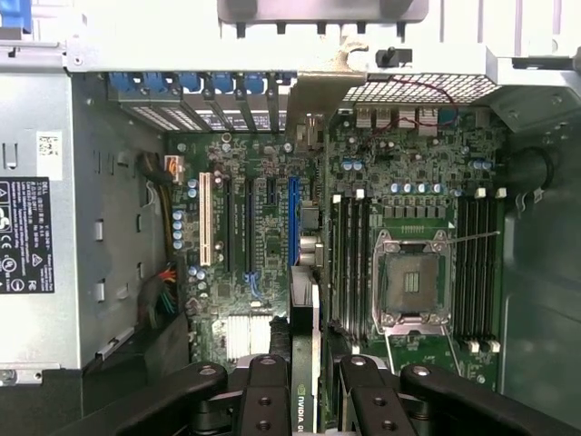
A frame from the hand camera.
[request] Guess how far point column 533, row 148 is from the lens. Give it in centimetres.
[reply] 30 cm, roughly.
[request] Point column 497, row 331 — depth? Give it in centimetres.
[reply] Somewhere near 35 cm.
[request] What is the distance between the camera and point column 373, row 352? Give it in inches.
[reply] About 14 in from the camera.
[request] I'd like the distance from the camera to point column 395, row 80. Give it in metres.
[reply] It's roughly 0.23 m from the lens.
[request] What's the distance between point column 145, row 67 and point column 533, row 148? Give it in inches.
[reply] About 12 in.
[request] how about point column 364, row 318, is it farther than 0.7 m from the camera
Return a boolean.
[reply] false
